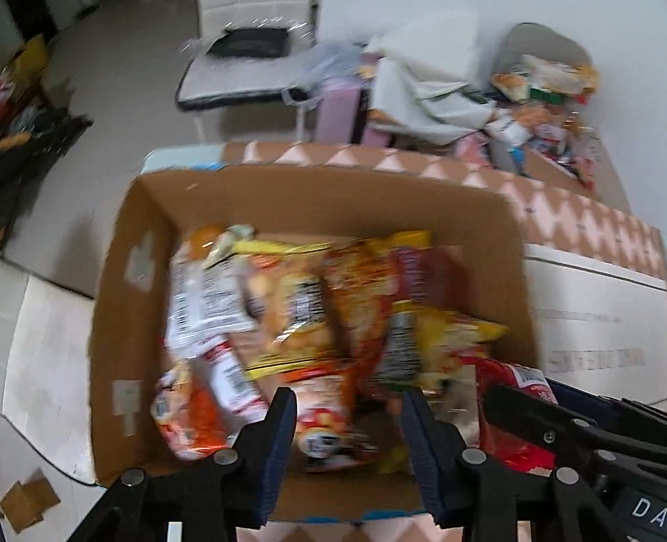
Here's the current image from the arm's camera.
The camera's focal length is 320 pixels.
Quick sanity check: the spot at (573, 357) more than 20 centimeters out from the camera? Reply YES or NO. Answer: YES
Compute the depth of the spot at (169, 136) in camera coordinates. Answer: That's 122.6 centimeters.
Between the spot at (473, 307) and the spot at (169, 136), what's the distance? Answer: Close to 143.1 centimeters.
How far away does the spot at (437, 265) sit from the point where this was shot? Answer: About 27.8 centimeters.
